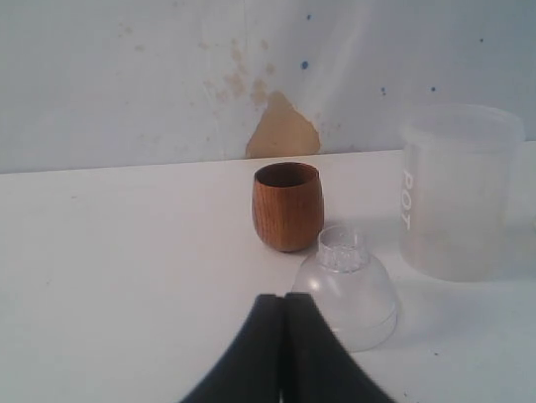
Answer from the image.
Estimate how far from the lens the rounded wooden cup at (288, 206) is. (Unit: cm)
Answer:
I'd estimate 47.2 centimetres.
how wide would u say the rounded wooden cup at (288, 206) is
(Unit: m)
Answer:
The rounded wooden cup at (288, 206): about 0.073 metres.
